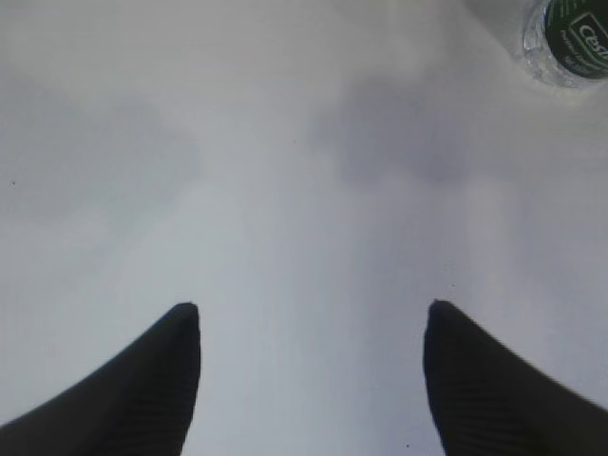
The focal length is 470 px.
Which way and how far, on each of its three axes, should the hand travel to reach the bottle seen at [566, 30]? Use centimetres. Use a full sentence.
The three-part move needed to put the fingertips on the bottle seen at [566, 30] is 13.4 cm right, 7.3 cm up and 16.5 cm forward.
